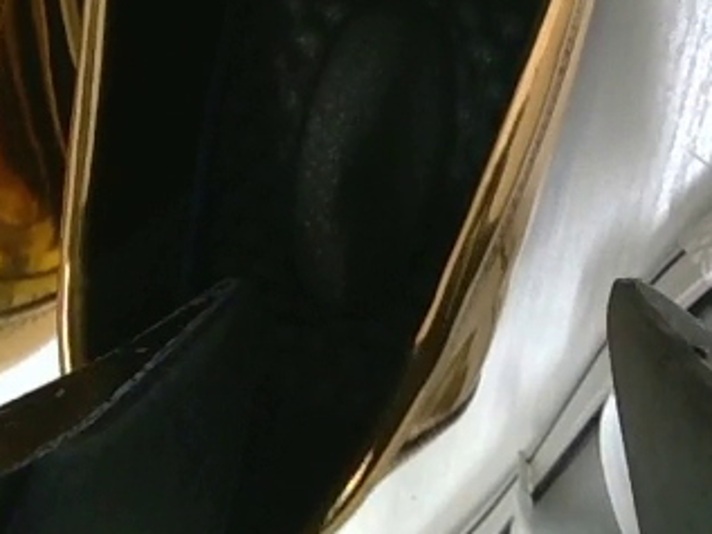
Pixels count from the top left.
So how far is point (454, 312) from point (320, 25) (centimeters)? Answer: approx. 5.7 cm
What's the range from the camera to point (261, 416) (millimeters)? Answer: approx. 141 mm
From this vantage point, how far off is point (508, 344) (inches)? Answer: approx. 8.9 in
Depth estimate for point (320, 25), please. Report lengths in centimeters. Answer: approx. 15.0 cm
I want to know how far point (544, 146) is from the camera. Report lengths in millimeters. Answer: approx. 135 mm
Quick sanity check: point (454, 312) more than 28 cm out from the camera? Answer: no
